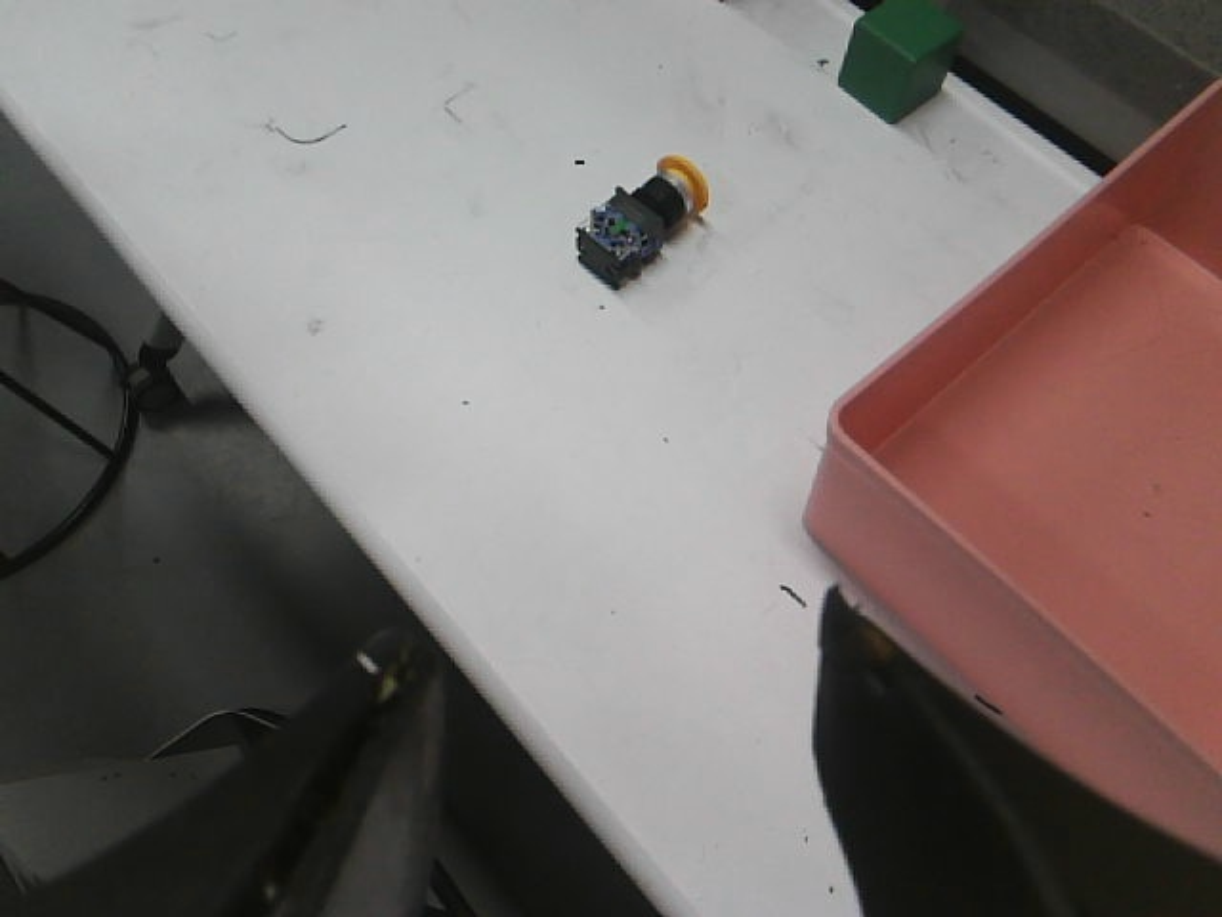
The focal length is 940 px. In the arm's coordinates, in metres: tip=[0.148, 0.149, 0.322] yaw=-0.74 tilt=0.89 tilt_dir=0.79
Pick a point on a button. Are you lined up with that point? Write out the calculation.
Button: at (640, 213)
Where the gripper would land if lowered vertically: (587, 907)
Offset right in the image ≈ 0.028 m
Offset up in the image ≈ 0.338 m
Image right, in the arm's axes = (cos(yaw), sin(yaw)) = (cos(-0.74), sin(-0.74)) = (0.738, -0.674)
Image up, in the arm's axes = (-sin(yaw), cos(yaw)) = (0.674, 0.738)
Move = offset right × image right + offset up × image up = 0.028 × (0.738, -0.674) + 0.338 × (0.674, 0.738) = (0.248, 0.231) m
Target = tip + move = (0.148, 0.149) + (0.248, 0.231) = (0.396, 0.380) m
Distance to move = √(0.248² + 0.231²) = 0.339 m
Lined up (within 0.02 m)? 0.339 ≥ 0.02, so no
